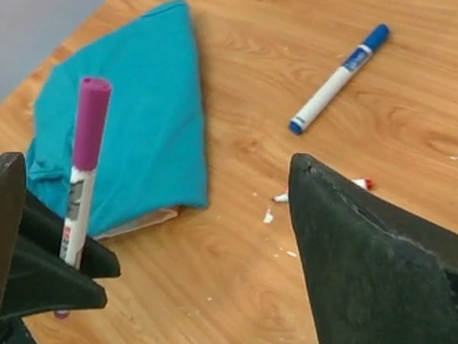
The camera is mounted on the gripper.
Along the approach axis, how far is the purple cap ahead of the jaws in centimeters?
4.8 cm
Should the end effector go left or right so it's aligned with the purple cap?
left
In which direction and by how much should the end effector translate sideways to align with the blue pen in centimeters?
17.7 cm to the right
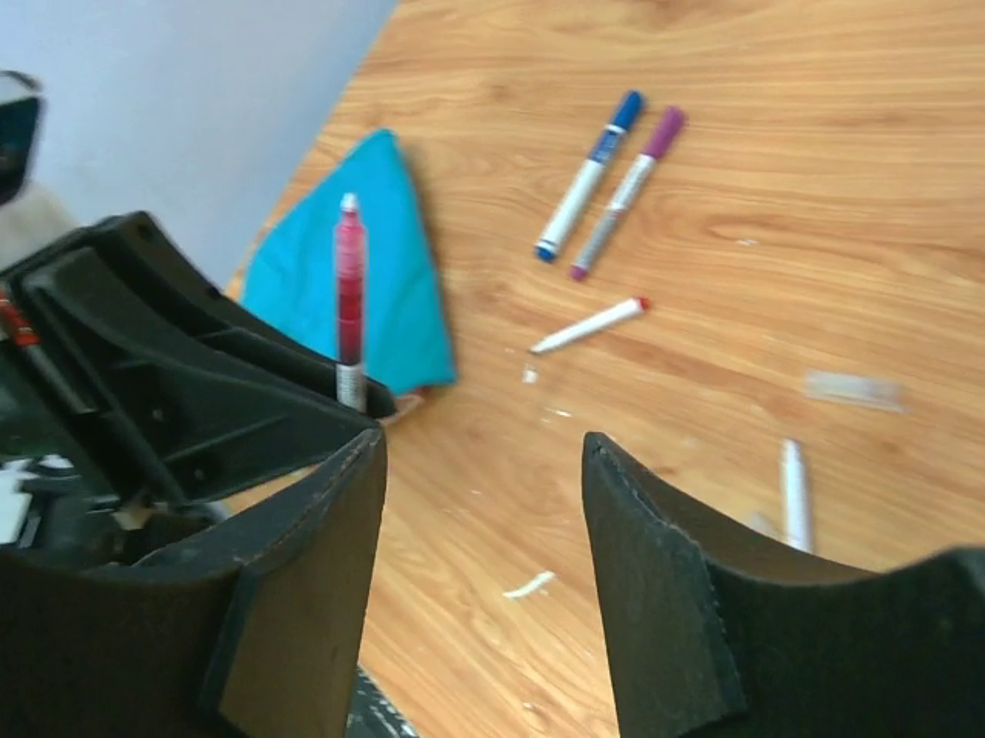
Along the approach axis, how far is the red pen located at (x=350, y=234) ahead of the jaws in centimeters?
6.9 cm
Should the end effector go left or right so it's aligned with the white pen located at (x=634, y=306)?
right
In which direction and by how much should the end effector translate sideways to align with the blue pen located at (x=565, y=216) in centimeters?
6.2 cm to the right
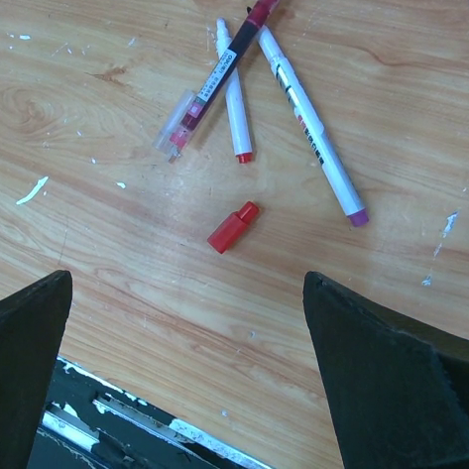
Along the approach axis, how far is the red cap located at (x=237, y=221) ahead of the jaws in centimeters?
6.5 cm
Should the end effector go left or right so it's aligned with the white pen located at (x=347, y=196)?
right
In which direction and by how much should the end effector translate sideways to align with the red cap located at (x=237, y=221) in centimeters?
3.4 cm to the right
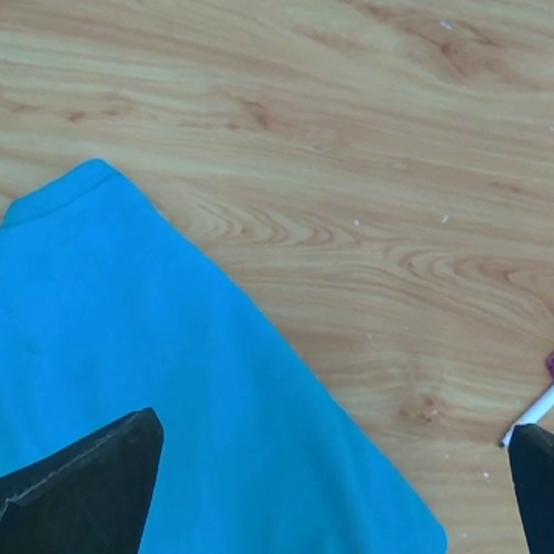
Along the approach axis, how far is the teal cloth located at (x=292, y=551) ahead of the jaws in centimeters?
4.3 cm
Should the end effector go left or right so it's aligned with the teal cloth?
left
